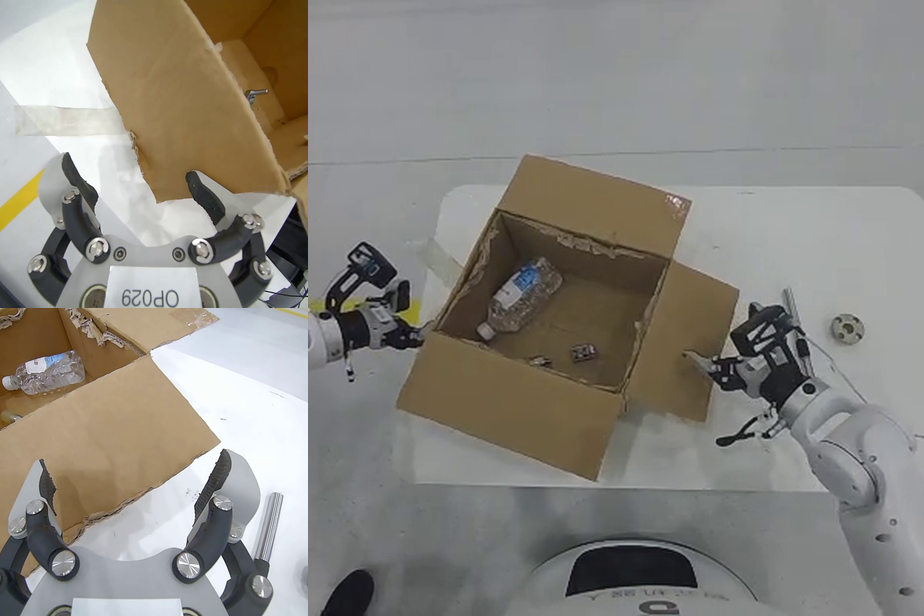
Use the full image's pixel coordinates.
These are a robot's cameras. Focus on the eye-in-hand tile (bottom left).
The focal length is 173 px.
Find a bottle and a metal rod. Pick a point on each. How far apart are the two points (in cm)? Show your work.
Bottle: pixel (47, 372), depth ~ 35.3 cm
Metal rod: pixel (268, 527), depth ~ 23.5 cm
Difference in the image plane ~ 46.2 cm
Depth difference = 35.3 - 23.5 = 11.8 cm
Total distance = sqrt(difference in the image plane**2 + depth difference**2) = sqrt(46.2**2 + 11.8**2) = 47.7 cm
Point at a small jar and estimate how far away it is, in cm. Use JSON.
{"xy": [8, 416], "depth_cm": 36.4}
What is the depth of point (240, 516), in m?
0.077
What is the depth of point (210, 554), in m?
0.063
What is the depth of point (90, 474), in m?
0.156
